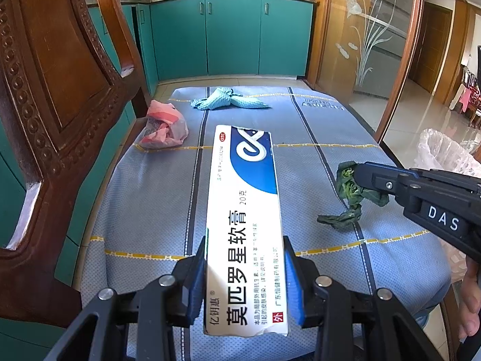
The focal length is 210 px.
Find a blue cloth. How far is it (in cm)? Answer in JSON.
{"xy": [223, 96], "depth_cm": 34.0}
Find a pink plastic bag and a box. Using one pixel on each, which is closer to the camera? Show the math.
Pink plastic bag: at (167, 130), depth ≈ 24.9 cm
Box: at (246, 297), depth ≈ 9.0 cm
Compare the depths: 9.0 < 24.9
Answer: box
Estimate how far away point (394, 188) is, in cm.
11.7
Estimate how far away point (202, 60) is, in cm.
145.2
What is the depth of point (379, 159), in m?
0.270
